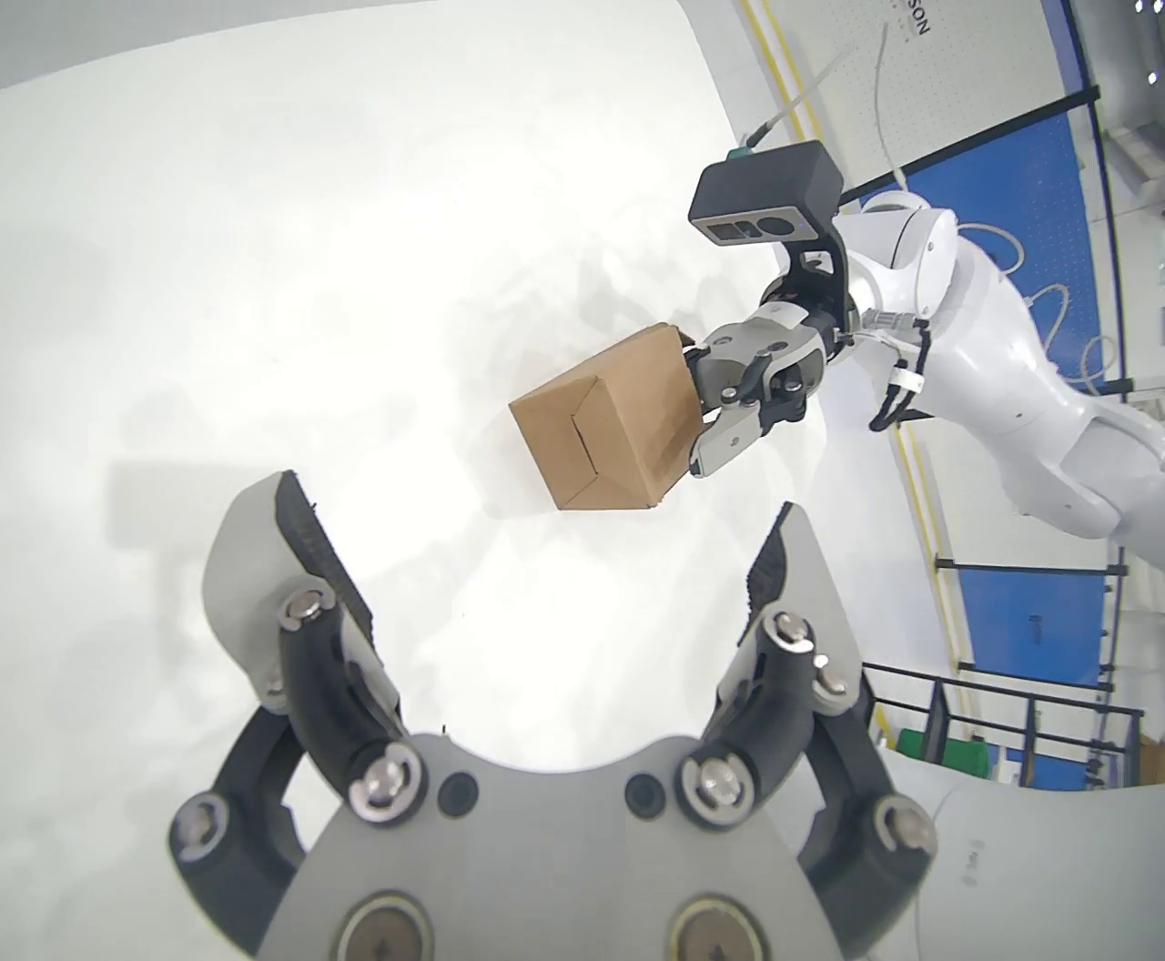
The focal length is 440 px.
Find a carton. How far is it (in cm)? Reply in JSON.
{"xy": [596, 427], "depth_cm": 24.1}
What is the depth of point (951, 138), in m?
1.866
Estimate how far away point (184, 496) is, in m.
0.168
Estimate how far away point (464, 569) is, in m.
0.252
